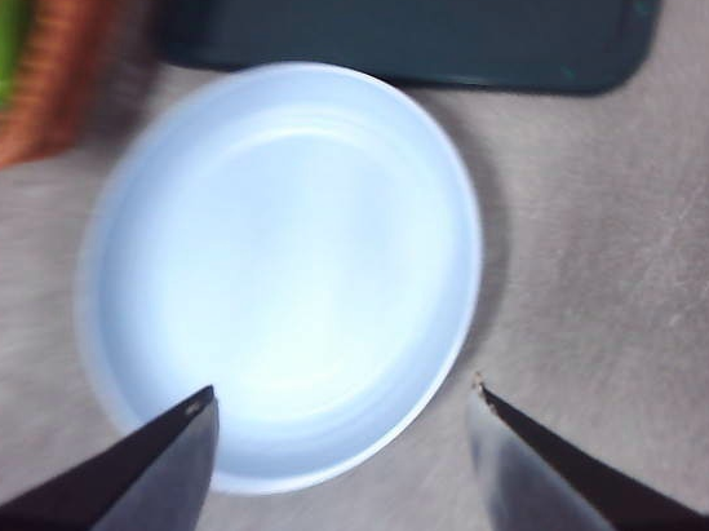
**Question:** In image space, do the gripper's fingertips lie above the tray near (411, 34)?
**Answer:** nope

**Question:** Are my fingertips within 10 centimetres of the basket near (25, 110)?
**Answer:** nope

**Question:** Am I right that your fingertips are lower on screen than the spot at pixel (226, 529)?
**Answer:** nope

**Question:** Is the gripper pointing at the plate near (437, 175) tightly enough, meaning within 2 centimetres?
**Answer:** nope

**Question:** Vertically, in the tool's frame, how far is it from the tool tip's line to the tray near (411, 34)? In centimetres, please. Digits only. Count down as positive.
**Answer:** -8.5

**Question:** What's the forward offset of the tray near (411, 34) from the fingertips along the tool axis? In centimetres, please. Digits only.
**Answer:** 21.7

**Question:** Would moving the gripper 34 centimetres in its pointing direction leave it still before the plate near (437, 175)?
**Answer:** nope

